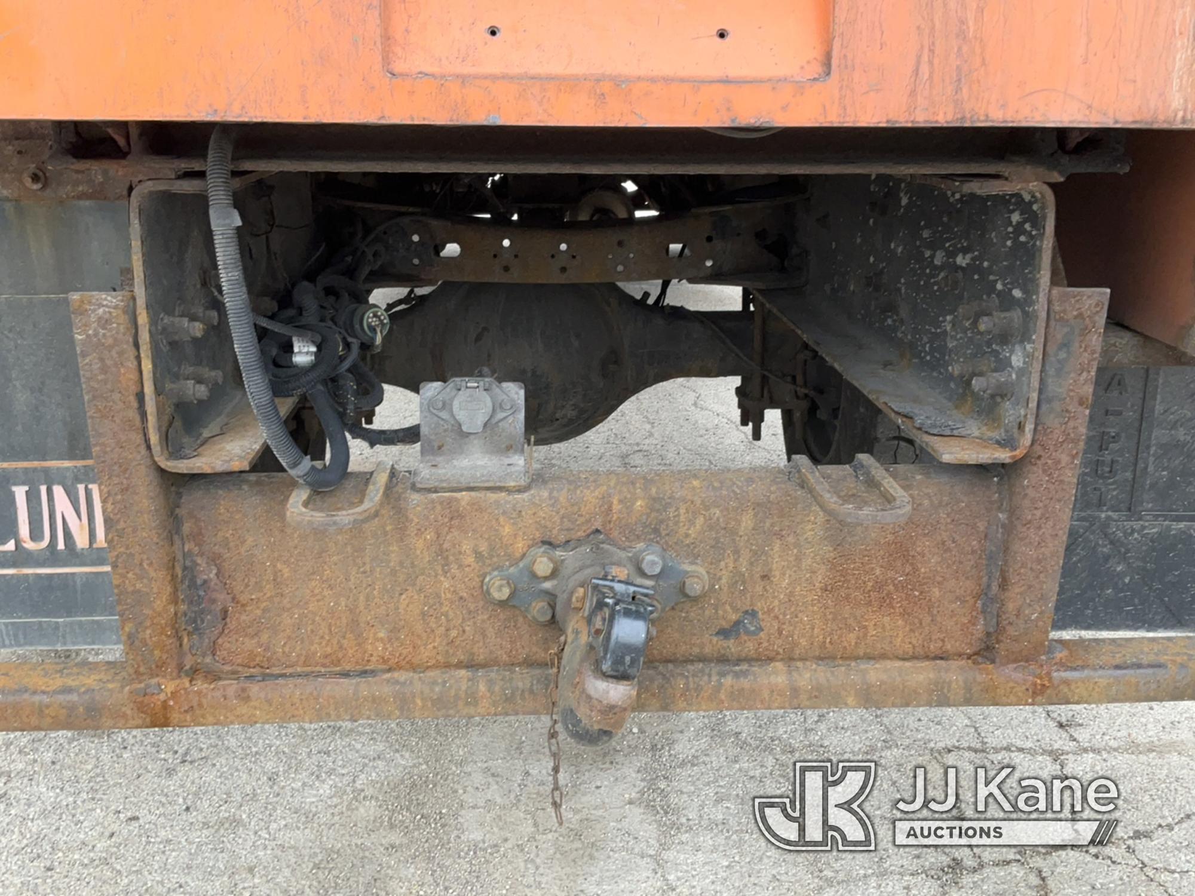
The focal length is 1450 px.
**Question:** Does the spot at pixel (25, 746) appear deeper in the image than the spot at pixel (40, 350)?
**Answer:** Yes.

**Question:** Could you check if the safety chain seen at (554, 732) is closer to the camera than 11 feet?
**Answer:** Yes.

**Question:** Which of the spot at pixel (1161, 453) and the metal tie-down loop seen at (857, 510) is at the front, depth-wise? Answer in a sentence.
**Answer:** In the comparison between the spot at pixel (1161, 453) and the metal tie-down loop seen at (857, 510), the closer to the camera is the metal tie-down loop seen at (857, 510).

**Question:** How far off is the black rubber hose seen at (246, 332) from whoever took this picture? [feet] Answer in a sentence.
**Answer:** The distance between the lens and the black rubber hose seen at (246, 332) is 4.2 feet.

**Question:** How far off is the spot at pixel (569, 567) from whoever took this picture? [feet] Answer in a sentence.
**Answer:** In camera coordinates, the spot at pixel (569, 567) has a depth of 4.5 feet.

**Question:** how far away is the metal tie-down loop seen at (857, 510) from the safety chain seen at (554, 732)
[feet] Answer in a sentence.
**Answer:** The metal tie-down loop seen at (857, 510) lies at a distance from the safety chain seen at (554, 732) of about 1.2 feet.

